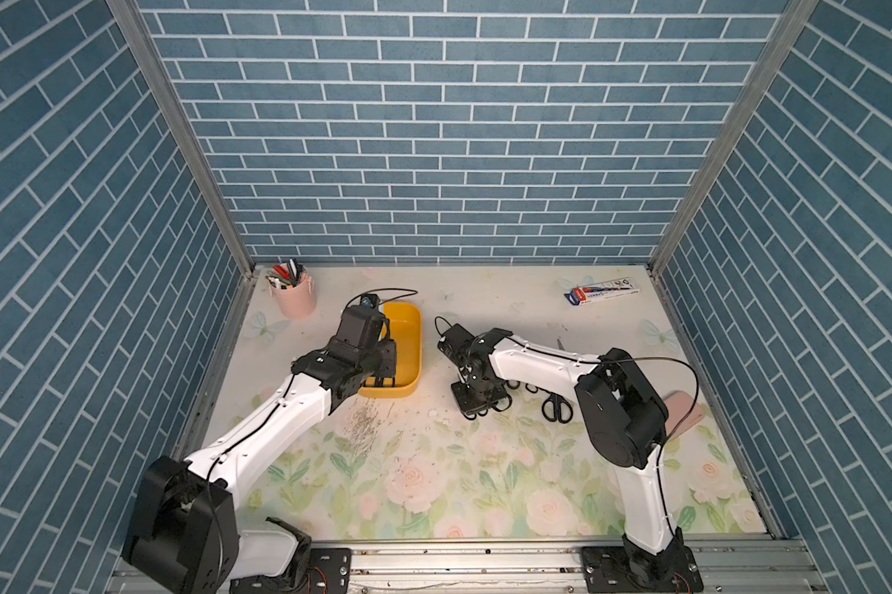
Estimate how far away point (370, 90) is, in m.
0.889
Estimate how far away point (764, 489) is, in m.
0.883
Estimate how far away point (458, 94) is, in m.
0.894
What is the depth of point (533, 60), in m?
0.843
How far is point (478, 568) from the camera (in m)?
0.770
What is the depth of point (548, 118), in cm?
93.5
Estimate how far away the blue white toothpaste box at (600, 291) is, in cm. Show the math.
Opposite edges: (566, 298), (633, 284)
True span ≈ 19.5 cm
Span in pixels = √((633 - 566)² + (298 - 284)²) = 68 px
Focal length ≈ 430 px
Depth = focal length · true span / span in pixels = 430 · 19.5 / 68 = 123.3 cm
